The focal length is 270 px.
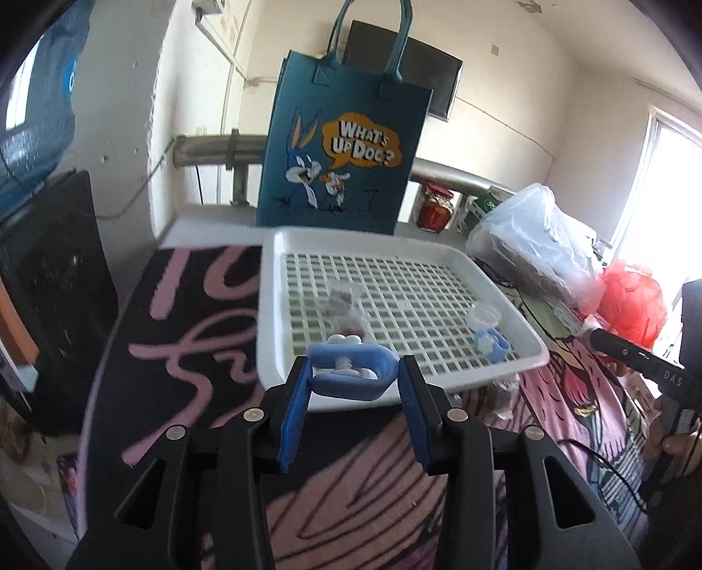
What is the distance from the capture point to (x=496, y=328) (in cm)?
31.6

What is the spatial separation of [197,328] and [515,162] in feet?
7.98

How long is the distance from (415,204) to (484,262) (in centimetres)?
21.4

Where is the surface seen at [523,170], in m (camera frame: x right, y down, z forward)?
(1.481, -1.073, 1.821)

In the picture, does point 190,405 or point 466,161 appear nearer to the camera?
point 190,405

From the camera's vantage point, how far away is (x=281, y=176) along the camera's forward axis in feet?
1.27

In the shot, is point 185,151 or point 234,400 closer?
point 234,400

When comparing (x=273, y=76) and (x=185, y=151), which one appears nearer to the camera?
(x=185, y=151)

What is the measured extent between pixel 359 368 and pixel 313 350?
2.3 cm

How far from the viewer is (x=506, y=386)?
0.695ft

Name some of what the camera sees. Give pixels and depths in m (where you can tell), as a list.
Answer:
- red bag [632,303]
- red jar [435,211]: 0.547 m
- white grid tray [395,254]: 0.398 m
- blue plastic clip [351,373]: 0.116 m
- clear plastic bag [531,246]
- clear round lid [483,316]

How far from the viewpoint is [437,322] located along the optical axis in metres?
0.30

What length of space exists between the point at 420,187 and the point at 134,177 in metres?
0.58

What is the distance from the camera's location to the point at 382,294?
1.038 ft

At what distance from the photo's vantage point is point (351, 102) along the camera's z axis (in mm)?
353

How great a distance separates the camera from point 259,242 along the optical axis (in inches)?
14.76

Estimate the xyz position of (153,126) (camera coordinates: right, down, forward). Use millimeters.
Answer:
(-279, -236, 244)

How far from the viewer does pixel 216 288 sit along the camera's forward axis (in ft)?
0.89
